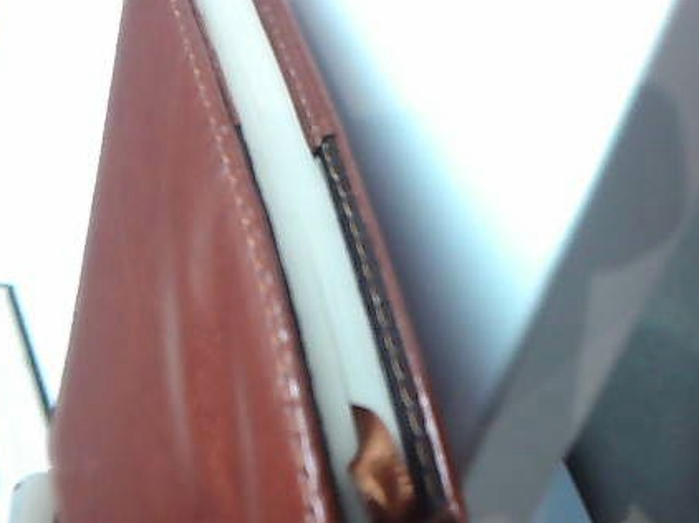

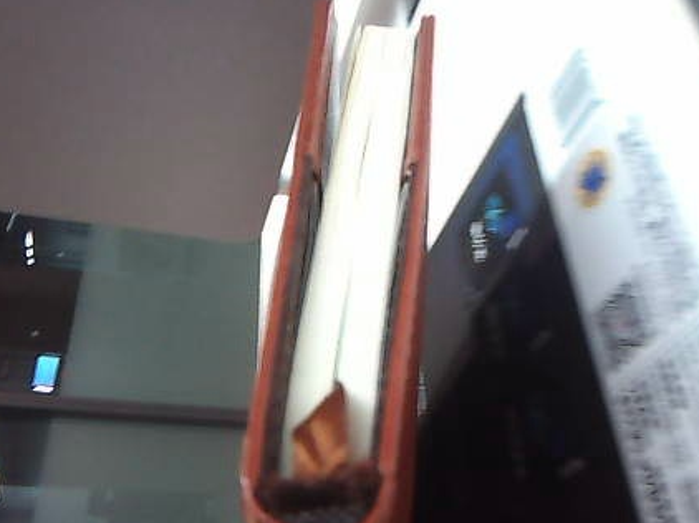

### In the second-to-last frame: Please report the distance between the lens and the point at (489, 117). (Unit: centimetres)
11.8

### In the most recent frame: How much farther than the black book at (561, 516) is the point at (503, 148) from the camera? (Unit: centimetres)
6.3

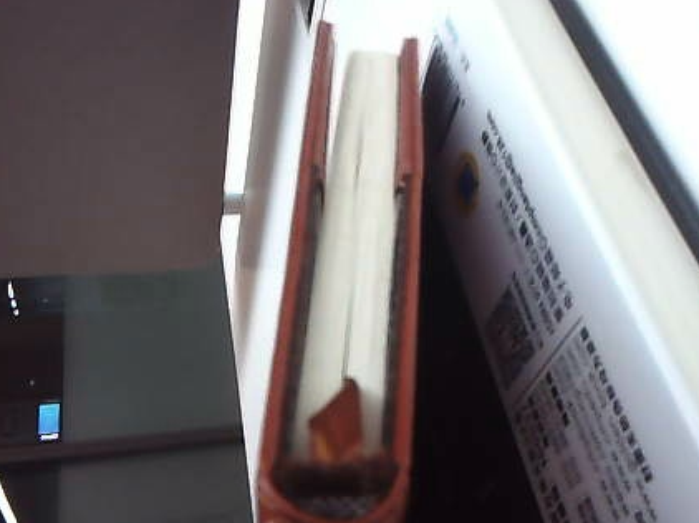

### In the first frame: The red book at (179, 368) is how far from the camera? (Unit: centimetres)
12.6

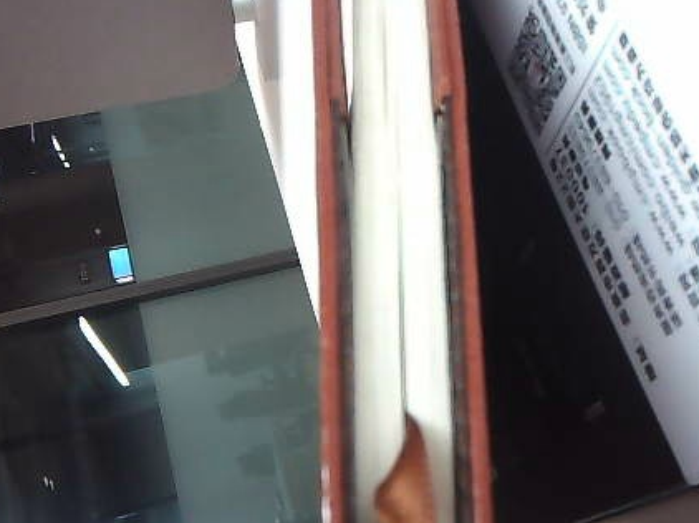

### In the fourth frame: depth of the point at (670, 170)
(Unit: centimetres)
10.6

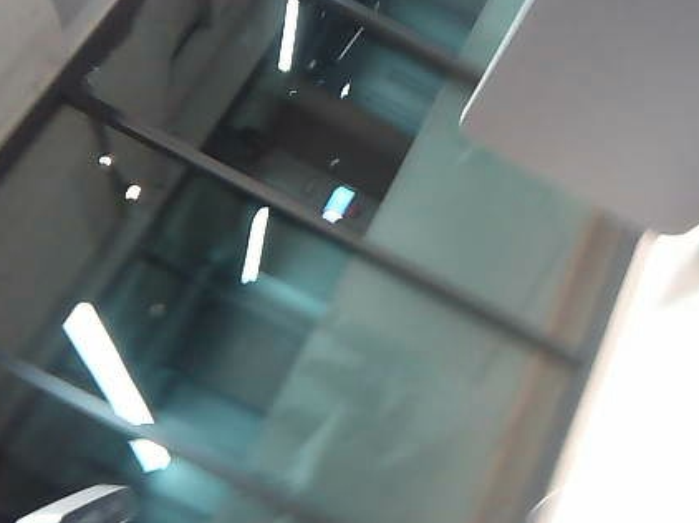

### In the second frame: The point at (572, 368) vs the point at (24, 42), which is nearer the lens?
point at (572, 368)

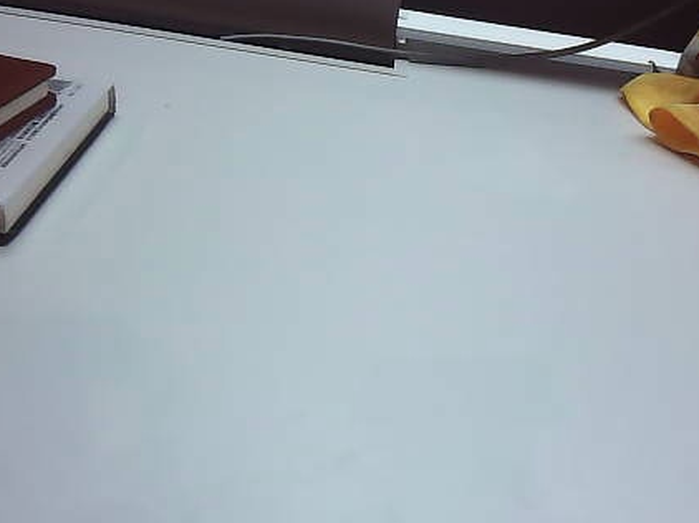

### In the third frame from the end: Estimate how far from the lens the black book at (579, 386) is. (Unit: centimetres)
15.0

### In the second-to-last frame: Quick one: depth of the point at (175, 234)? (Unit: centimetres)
320.5

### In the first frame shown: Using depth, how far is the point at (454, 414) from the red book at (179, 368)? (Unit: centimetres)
4.6

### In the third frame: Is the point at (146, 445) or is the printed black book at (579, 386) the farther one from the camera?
point at (146, 445)

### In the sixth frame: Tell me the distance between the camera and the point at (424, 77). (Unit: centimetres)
68.6

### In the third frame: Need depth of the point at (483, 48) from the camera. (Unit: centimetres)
17.1

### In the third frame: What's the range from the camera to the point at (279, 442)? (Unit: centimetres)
8.5

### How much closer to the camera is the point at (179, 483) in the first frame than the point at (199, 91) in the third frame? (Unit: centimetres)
49.6

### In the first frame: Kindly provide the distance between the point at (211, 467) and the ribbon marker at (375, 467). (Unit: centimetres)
4.0

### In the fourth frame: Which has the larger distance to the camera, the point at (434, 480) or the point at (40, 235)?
point at (40, 235)

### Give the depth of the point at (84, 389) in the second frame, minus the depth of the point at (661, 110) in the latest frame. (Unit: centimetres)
223.8

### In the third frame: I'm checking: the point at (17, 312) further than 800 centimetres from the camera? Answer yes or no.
No

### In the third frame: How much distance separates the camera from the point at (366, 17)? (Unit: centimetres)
33.4

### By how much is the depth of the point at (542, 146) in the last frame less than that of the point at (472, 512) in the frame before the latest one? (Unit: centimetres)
217.8

